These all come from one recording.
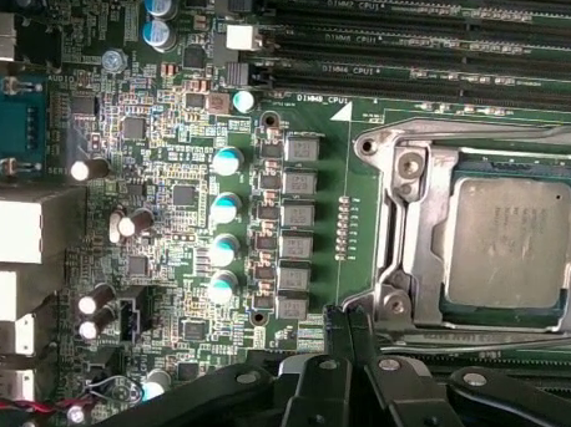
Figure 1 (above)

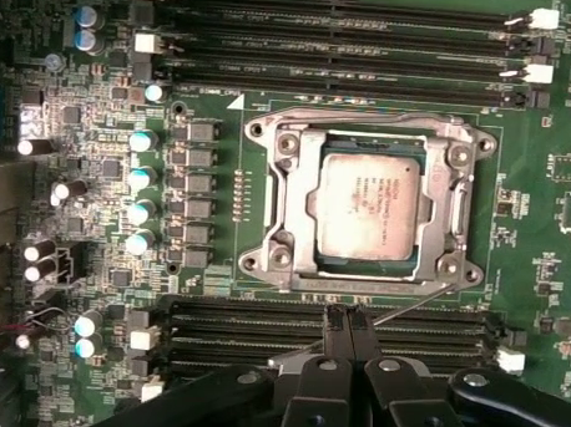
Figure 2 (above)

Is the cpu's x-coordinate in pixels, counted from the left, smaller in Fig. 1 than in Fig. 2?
No
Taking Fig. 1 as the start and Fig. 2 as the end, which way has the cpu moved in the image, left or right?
Left
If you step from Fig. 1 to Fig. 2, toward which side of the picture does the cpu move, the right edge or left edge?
Left edge
